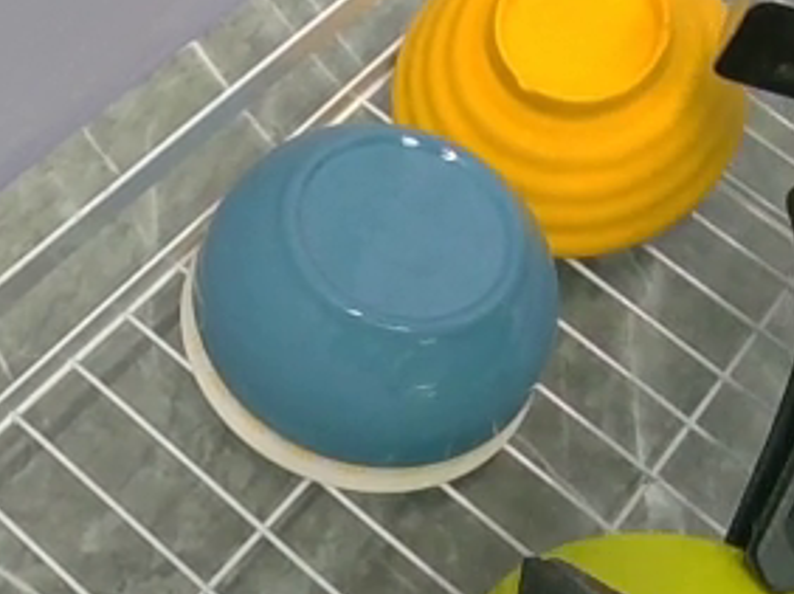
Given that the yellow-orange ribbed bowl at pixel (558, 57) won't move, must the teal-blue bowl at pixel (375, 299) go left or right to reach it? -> right
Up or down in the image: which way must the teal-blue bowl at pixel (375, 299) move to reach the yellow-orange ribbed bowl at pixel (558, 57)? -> up
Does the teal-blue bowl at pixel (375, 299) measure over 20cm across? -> No
